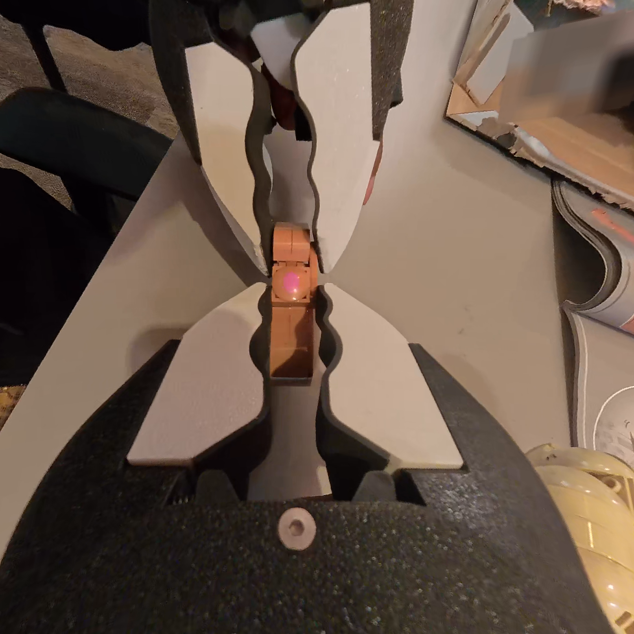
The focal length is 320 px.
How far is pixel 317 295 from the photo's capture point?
0.12 metres

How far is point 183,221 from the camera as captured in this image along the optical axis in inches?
7.45

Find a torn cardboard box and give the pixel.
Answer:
(572, 129)

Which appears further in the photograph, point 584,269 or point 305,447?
point 584,269

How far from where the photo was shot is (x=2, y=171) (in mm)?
205

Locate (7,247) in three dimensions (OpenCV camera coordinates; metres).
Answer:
(-0.200, -0.045, 0.188)

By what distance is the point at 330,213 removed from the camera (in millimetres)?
127

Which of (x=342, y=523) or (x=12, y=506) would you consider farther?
(x=12, y=506)

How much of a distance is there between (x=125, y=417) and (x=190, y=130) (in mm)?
114

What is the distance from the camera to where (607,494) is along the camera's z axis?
11.2 centimetres

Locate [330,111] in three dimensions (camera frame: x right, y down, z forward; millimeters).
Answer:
(4, -75, 113)

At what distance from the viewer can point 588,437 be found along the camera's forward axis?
0.706ft

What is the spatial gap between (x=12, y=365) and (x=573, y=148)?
0.52 meters

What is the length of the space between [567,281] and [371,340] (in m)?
0.25

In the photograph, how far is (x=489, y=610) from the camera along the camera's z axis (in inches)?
1.77

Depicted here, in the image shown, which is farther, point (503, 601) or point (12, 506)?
point (12, 506)

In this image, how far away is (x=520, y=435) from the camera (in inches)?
8.10

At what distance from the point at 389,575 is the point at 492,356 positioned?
0.20 metres
